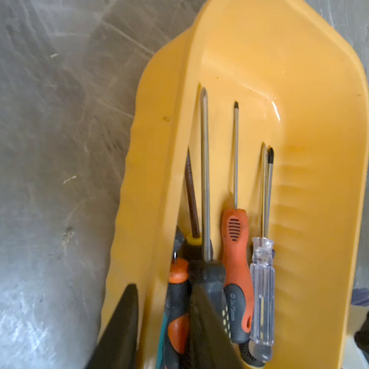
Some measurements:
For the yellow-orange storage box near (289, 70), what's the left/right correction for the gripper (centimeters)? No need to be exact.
right: 9
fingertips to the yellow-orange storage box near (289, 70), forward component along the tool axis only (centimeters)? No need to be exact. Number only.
13
